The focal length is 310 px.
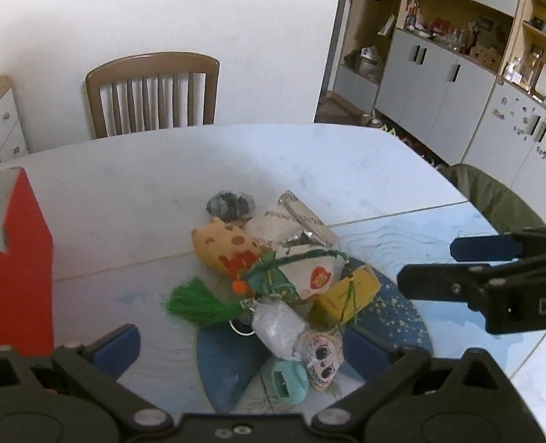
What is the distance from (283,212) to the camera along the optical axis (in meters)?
0.341

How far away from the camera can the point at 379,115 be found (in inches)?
101.80

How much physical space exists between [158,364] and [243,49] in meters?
1.176

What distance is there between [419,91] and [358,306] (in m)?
2.379

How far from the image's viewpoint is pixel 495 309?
10.9cm

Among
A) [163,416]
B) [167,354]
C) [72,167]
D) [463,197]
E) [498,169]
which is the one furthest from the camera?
[498,169]

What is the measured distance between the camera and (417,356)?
0.269ft

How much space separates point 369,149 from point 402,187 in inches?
4.68

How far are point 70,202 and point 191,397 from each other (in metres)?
0.305

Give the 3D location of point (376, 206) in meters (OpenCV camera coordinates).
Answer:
(0.155, -0.025, 0.452)

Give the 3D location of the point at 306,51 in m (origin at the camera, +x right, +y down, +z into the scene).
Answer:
(0.155, -0.736, 1.198)

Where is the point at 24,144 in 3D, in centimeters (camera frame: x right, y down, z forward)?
(-89.7, -31.7, 85.4)

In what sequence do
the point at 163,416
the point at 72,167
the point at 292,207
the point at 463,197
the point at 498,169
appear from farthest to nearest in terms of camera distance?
1. the point at 498,169
2. the point at 463,197
3. the point at 72,167
4. the point at 292,207
5. the point at 163,416

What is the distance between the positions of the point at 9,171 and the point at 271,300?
0.287m

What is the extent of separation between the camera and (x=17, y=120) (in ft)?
2.573

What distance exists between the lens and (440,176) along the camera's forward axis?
580mm

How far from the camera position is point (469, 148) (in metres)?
1.819

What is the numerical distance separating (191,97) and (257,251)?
0.918m

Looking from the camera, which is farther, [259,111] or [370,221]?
[259,111]

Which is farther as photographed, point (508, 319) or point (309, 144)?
point (309, 144)

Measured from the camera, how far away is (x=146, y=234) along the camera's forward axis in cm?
33.7

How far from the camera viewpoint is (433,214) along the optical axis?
47.0 centimetres

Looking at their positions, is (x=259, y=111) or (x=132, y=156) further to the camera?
(x=259, y=111)
